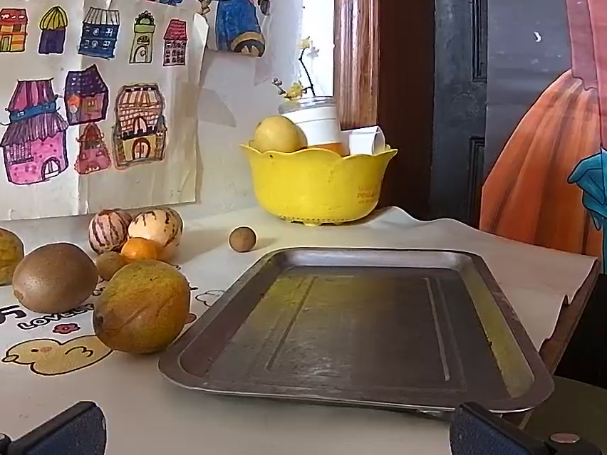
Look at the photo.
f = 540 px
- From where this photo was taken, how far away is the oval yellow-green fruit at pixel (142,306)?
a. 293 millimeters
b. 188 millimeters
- a.
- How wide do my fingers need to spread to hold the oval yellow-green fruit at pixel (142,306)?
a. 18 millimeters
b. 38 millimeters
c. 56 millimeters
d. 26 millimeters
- c.
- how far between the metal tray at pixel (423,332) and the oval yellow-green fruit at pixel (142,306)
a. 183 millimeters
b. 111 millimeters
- a.
